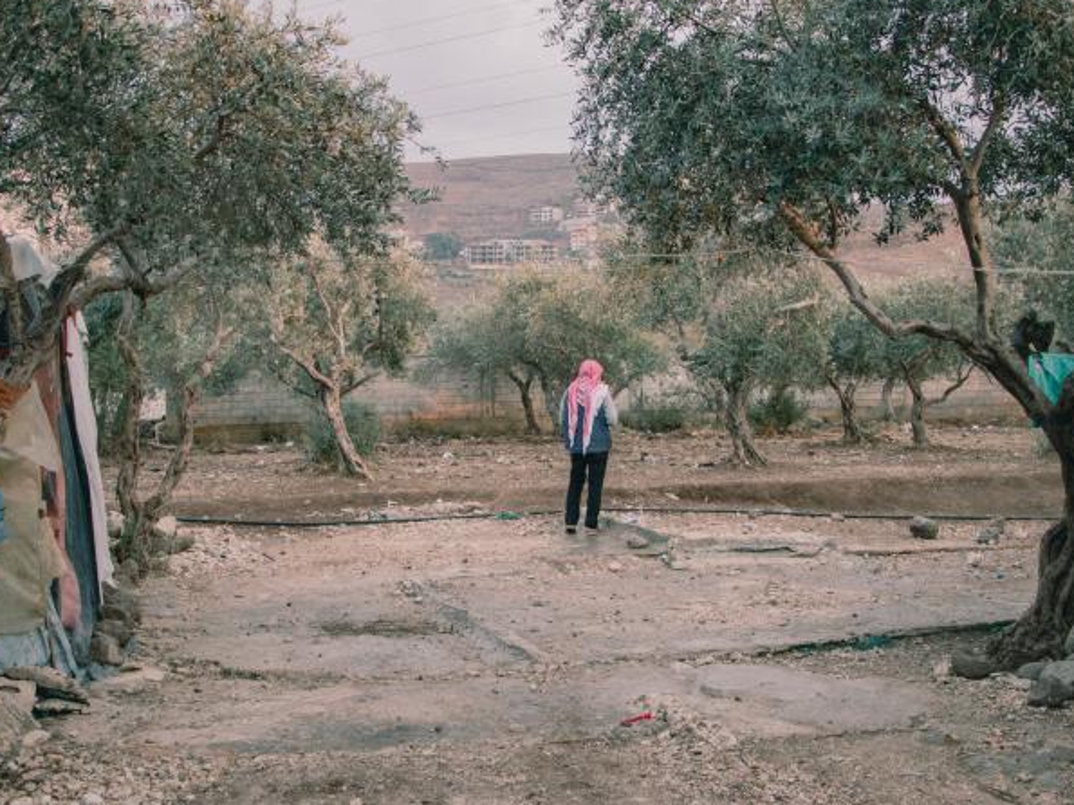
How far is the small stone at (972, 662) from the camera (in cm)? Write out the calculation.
Edge pixels: (948, 662), (995, 666)
Physical size ≈ 29.8 cm
Size in the image = √((995 − 948)² + (666 − 662)²) = 47 px
Focal length ≈ 1240 px
Depth = focal length × physical size ÷ size in the image = 1240 × 29.8 ÷ 47 = 786.2 cm
